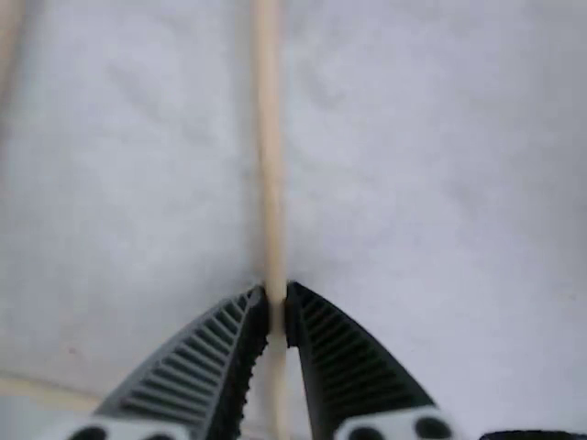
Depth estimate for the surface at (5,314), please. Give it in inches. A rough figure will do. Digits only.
6
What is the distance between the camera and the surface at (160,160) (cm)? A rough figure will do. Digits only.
14
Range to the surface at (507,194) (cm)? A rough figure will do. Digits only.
14
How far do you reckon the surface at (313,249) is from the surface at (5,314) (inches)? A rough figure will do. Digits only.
5
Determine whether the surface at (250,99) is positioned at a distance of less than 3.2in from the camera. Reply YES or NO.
NO.
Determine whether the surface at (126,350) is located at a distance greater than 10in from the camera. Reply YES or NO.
NO.
